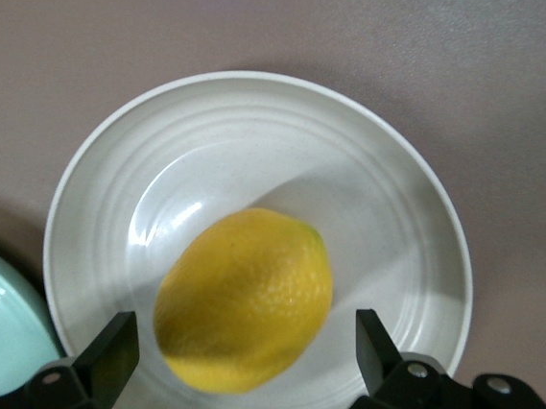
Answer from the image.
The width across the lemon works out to seven centimetres.
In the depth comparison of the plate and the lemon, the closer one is the lemon.
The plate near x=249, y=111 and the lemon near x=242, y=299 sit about eight centimetres from each other.
